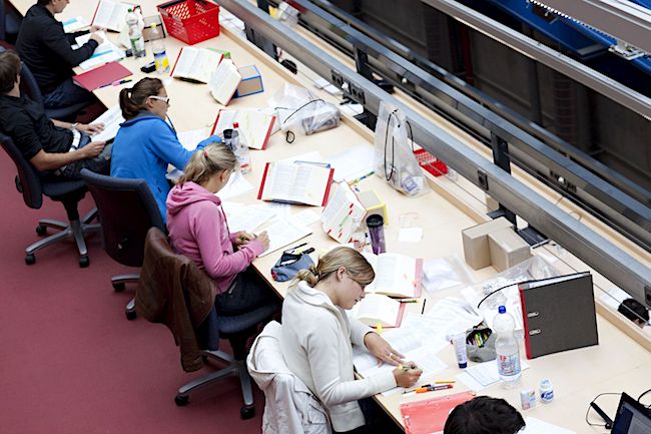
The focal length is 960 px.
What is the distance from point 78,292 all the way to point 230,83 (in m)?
1.48

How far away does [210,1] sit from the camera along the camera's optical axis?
6461 mm

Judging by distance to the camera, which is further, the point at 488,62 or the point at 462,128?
the point at 488,62

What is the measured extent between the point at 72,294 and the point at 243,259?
5.72 feet

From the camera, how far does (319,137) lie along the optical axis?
16.7ft

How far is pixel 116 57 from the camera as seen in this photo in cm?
627

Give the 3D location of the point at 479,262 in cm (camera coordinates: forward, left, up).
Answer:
(389, -62, -18)

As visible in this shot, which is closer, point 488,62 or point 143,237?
point 143,237

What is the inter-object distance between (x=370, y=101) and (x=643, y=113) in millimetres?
1795

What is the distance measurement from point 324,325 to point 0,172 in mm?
4251

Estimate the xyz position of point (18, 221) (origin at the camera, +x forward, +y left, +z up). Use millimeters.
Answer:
(6168, 1972, -26)

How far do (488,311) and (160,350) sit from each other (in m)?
1.96

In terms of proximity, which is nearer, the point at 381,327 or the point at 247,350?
the point at 381,327

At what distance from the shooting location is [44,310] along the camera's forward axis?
5.39 metres

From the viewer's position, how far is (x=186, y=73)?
5.88 m

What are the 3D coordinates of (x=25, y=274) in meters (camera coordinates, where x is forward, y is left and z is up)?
(5.70, 1.78, -0.34)

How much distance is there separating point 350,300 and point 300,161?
155 cm

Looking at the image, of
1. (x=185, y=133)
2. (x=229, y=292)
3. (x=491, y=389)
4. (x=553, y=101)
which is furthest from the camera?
(x=553, y=101)

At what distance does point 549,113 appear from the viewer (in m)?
6.42

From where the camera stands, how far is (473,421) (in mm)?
2711

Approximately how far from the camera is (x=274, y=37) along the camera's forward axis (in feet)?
19.6

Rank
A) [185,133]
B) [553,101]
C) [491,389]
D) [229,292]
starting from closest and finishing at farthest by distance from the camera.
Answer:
[491,389]
[229,292]
[185,133]
[553,101]

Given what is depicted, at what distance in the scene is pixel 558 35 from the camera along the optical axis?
18.1 ft
